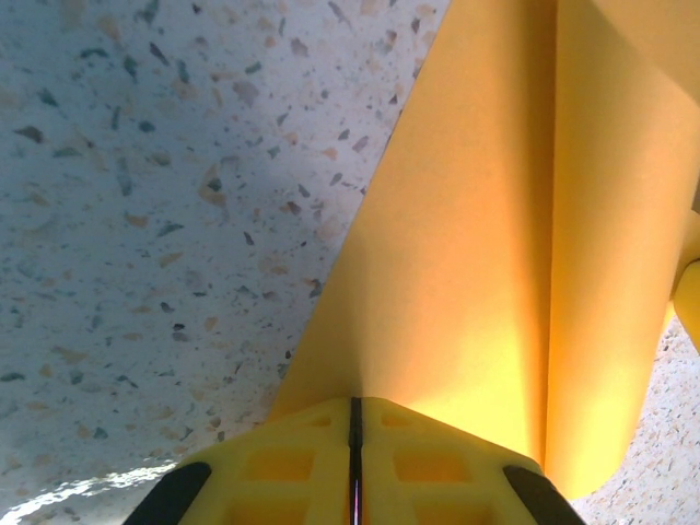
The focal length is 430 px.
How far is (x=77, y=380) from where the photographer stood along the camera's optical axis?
68mm

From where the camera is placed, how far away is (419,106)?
0.234 ft

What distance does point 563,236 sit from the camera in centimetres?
9.1

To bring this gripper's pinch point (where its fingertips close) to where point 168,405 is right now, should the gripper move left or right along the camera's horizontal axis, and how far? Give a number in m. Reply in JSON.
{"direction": "left", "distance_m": 0.034}

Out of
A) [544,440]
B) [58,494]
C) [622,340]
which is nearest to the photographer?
[58,494]

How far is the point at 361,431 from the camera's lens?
7.6 cm

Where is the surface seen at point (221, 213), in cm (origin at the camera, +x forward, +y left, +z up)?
(6.6, 2.0, 0.8)

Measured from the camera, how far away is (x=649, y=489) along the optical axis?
174mm

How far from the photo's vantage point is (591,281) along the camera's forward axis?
9.2cm

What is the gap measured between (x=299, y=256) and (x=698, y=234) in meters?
0.099

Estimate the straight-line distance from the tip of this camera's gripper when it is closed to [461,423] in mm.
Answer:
32

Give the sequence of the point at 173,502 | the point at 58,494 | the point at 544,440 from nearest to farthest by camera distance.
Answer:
the point at 173,502 < the point at 58,494 < the point at 544,440

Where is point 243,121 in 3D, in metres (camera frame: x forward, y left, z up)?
(0.062, 0.016, 0.021)

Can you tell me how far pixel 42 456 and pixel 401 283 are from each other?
0.069m

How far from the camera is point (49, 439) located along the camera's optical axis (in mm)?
70

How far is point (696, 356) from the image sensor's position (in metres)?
0.144

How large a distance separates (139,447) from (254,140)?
2.31 inches

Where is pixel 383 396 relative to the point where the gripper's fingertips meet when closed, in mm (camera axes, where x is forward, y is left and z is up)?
(1, -6, 5)

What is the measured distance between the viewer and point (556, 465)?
0.129 meters

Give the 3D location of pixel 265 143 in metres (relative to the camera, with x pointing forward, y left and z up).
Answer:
(0.065, 0.013, 0.018)

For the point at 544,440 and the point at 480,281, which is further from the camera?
the point at 544,440

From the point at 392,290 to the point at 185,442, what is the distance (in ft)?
0.160

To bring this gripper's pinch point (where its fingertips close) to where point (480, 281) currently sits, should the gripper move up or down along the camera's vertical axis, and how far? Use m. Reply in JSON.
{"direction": "up", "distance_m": 0.030}

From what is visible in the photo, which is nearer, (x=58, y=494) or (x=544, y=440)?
(x=58, y=494)

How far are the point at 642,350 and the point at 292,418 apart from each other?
87 mm

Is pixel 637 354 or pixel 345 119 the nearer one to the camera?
pixel 345 119

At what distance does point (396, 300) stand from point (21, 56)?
68 mm
